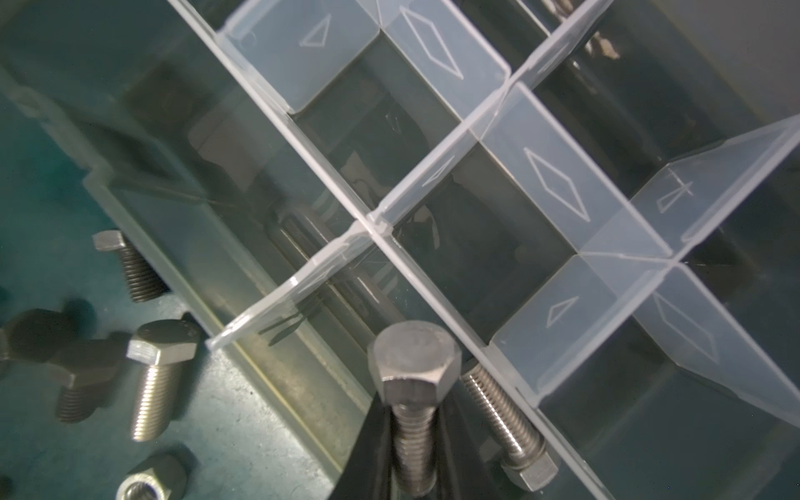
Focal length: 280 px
In a straight line, how far is the small nut @ (x=156, y=478) from the fingertips?
[A] 6.8 centimetres
[B] 13.9 centimetres
Answer: [B]
How close are the fingertips to the hex bolt @ (x=146, y=283), distance-wise?
[A] 21.9 centimetres
[B] 13.8 centimetres
Answer: [B]
